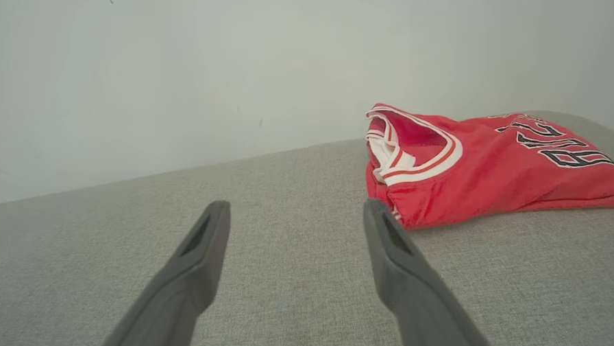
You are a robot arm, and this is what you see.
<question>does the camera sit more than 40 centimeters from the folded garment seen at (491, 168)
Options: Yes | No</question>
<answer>No</answer>
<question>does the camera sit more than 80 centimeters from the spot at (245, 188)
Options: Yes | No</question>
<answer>No</answer>
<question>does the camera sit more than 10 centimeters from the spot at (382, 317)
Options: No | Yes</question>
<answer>Yes</answer>
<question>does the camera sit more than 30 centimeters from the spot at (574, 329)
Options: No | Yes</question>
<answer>No</answer>
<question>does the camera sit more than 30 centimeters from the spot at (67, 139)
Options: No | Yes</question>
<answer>Yes</answer>
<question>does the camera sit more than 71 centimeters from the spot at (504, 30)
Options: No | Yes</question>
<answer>No</answer>
